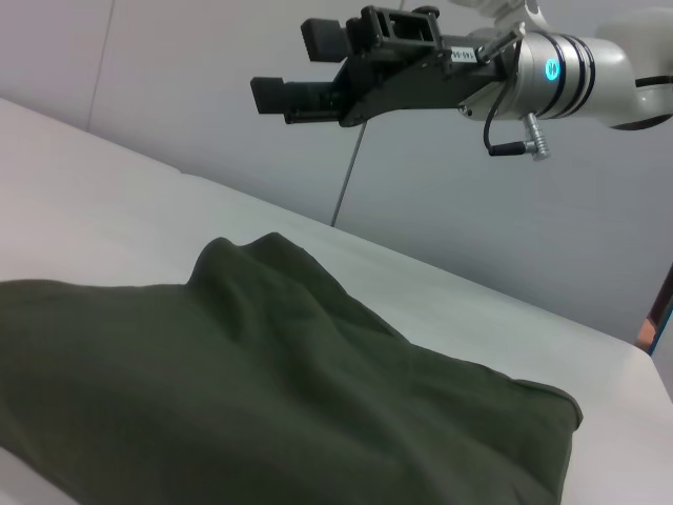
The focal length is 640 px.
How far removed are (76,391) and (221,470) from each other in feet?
0.233

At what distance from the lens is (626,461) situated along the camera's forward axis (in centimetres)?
41.6

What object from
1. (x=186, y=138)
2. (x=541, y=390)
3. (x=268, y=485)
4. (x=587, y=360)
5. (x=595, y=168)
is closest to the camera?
(x=268, y=485)

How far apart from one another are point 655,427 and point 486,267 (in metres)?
0.318

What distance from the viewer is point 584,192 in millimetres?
740

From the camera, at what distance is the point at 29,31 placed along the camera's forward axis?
0.910m

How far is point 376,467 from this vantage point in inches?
11.19

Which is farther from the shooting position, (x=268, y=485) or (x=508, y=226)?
(x=508, y=226)

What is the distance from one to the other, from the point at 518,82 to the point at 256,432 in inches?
11.14

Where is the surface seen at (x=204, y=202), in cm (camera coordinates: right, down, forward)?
(-13.9, -6.1, 71.3)

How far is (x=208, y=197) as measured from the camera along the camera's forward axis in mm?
743

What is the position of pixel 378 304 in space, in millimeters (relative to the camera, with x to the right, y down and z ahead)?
(42, 41, 552)

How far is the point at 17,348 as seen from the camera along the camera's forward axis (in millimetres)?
293

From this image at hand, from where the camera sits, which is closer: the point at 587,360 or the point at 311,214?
the point at 587,360

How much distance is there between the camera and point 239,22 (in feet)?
2.699

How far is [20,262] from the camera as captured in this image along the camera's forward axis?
0.409 m

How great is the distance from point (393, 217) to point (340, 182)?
0.269 feet

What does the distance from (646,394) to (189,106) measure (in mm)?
637

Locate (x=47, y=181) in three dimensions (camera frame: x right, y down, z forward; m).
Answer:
(-0.261, -0.070, 0.599)

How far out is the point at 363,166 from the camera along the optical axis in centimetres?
80.5

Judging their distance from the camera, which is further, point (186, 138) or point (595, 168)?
point (186, 138)

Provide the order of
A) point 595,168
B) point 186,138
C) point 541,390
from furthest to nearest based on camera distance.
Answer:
point 186,138 → point 595,168 → point 541,390

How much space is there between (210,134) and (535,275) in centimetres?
45.5
